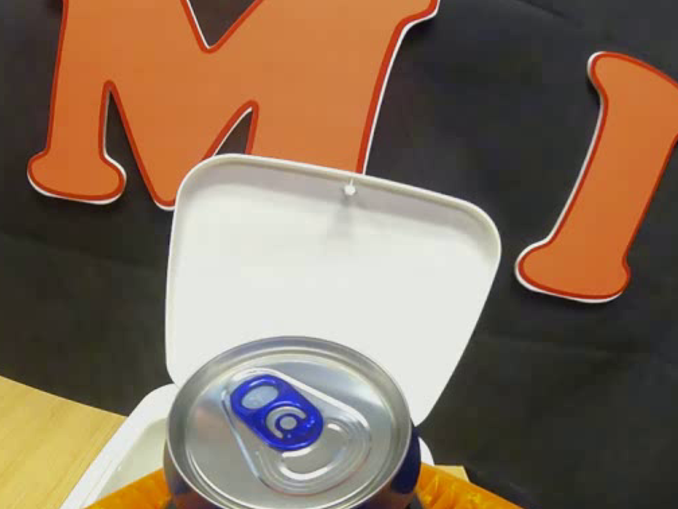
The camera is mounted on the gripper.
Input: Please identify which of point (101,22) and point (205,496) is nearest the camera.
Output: Point (205,496).
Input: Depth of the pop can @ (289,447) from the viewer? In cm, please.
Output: 8.5 cm.
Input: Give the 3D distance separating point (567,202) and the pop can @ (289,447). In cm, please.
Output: 40.8 cm.
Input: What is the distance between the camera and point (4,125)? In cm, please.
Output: 34.4 cm.
